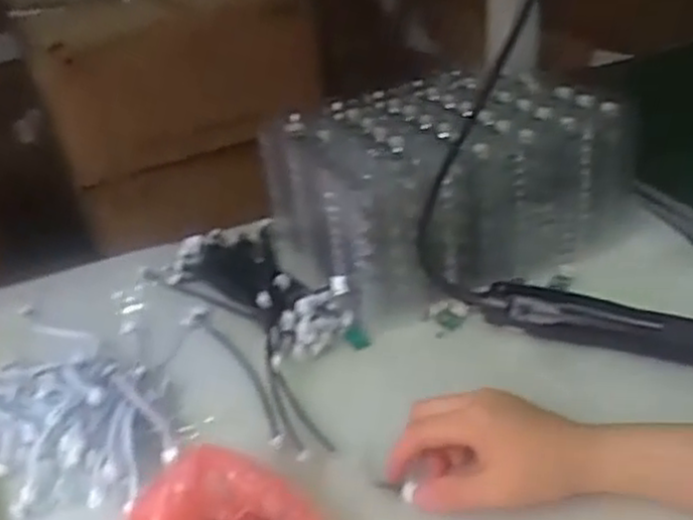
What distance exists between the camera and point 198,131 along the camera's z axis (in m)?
1.60

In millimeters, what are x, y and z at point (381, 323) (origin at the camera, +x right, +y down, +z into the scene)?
(30, 55, 648)

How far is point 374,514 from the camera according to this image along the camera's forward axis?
459 millimetres

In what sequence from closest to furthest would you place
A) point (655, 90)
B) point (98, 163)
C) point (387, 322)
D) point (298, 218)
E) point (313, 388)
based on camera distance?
point (313, 388) → point (387, 322) → point (298, 218) → point (655, 90) → point (98, 163)

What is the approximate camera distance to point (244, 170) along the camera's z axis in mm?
1729

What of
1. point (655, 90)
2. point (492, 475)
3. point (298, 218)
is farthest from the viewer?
point (655, 90)

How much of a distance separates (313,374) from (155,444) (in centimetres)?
13.2

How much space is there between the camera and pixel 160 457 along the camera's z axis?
20.62 inches

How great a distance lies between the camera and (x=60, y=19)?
165.7 cm

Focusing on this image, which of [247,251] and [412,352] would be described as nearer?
[412,352]

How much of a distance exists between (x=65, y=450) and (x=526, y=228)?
16.33 inches

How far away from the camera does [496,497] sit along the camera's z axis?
1.503 feet

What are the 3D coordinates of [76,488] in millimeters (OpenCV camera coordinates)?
(-180, 153, 501)

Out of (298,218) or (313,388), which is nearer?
(313,388)

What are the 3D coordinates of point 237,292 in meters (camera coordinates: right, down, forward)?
(-0.099, 0.031, 0.700)

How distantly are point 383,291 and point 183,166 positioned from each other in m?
1.16

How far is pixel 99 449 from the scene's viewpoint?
20.48 inches

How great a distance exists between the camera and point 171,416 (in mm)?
547

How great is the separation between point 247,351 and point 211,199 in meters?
1.18

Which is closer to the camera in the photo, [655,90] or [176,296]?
[176,296]

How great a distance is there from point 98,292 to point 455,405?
392 millimetres

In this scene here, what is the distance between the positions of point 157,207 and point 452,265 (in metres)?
1.22

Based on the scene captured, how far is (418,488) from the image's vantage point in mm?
476
